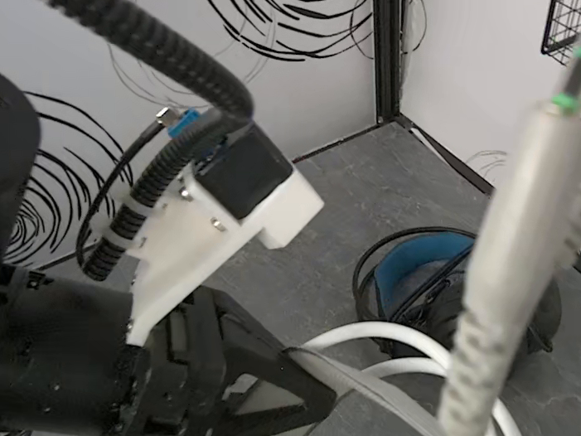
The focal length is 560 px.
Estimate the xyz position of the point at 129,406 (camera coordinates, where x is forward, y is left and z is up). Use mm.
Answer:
(235, 56, -67)

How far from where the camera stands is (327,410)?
0.968ft

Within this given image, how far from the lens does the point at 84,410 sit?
9.73 inches

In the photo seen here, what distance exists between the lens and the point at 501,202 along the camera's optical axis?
0.231ft

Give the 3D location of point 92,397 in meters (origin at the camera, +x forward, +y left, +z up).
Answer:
(0.246, 0.072, -0.066)

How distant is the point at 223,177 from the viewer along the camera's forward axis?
23.7cm

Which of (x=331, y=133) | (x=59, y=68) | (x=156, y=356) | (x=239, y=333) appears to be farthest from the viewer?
(x=331, y=133)

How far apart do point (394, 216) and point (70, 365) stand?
20.87 inches

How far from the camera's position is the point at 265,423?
285 millimetres

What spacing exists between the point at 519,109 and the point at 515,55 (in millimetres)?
66

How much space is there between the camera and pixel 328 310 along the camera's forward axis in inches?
24.86

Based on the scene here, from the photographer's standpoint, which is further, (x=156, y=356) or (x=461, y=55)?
(x=461, y=55)

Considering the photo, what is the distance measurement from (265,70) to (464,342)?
76.3 centimetres

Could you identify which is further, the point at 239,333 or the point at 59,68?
the point at 59,68

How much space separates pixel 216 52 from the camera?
0.764m

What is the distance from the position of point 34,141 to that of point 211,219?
6.8 centimetres

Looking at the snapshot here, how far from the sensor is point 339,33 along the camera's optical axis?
82.7cm
